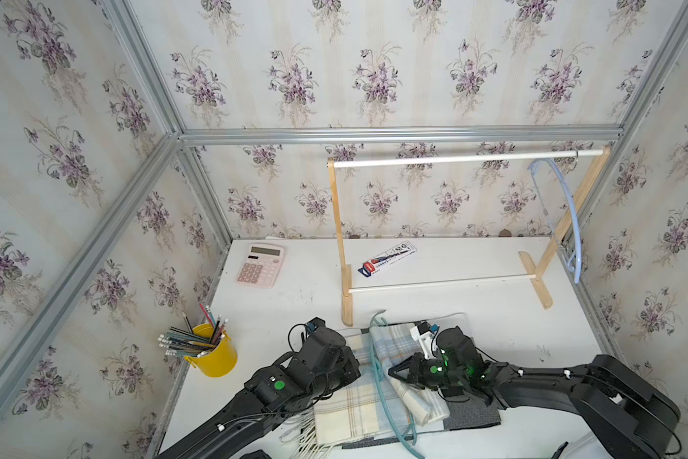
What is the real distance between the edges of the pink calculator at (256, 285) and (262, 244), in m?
0.14
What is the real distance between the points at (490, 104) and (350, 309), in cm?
67.4
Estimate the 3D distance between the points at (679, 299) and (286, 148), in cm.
108.5
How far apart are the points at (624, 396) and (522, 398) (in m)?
0.15
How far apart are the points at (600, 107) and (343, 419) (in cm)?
102.5
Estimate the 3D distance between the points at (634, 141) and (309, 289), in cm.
100.1
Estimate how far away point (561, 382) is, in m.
0.52
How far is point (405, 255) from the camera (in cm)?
118.8
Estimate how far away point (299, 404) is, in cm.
55.5
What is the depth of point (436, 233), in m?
1.26
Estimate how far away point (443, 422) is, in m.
0.83
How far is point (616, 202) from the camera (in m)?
1.04
